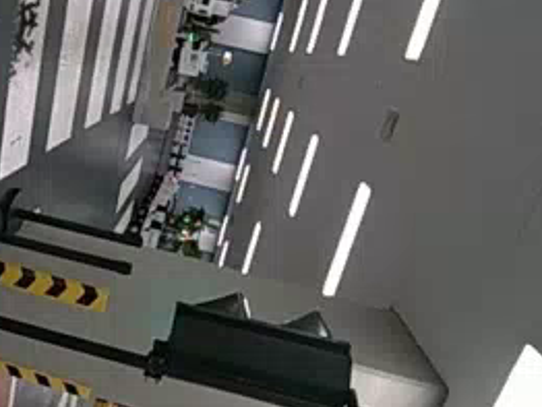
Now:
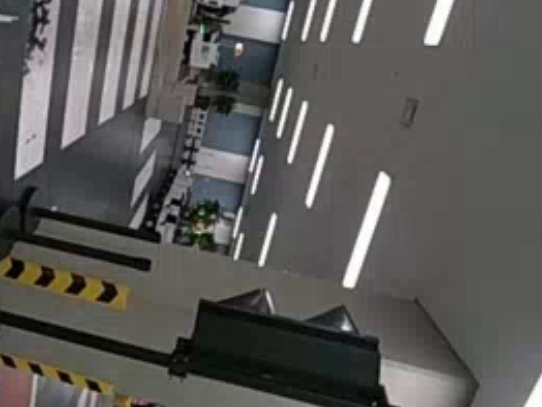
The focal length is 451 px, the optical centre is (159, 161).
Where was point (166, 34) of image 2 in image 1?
[155, 41]
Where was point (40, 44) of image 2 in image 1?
[27, 46]
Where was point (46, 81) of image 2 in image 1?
[32, 84]
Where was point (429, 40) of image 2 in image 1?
[410, 54]
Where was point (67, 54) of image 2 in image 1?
[54, 58]
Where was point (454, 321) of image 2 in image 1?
[427, 329]
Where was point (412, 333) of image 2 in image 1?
[387, 341]
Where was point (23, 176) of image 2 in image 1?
[6, 178]
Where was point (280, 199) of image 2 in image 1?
[264, 207]
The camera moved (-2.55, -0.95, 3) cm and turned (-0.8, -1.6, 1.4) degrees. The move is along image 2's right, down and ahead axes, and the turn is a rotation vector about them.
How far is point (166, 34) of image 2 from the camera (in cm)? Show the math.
Match in image 1: (155, 41)
Lens distortion: small
Without the rotation = (155, 41) rotated by (0.8, 1.6, -1.4) degrees = (165, 34)
Parallax in x = 165 - 166 = -1 px, too small to triangulate
Depth by eye: about 676.9 cm
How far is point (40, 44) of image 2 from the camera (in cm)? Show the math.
Match in image 1: (27, 46)
Lens distortion: small
Without the rotation = (27, 46) rotated by (0.8, 1.6, -1.4) degrees = (37, 43)
Parallax in x = 37 - 40 = -3 px, too small to triangulate
Depth by eye: about 257.6 cm
